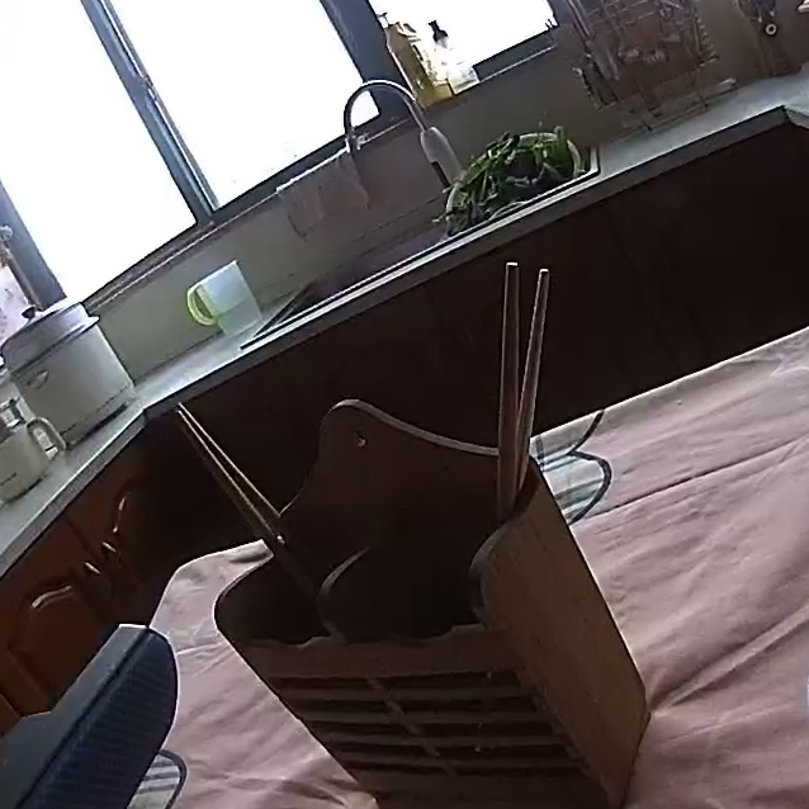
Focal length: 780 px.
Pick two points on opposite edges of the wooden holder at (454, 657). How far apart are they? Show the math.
Actual size: about 18.6 cm
Edges: (267, 563), (645, 693)
Apparent size = sqrt((645 - 267)^2 + (693 - 563)^2) = 400 px
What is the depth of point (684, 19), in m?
1.475
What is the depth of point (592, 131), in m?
1.744
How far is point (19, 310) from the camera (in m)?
2.203
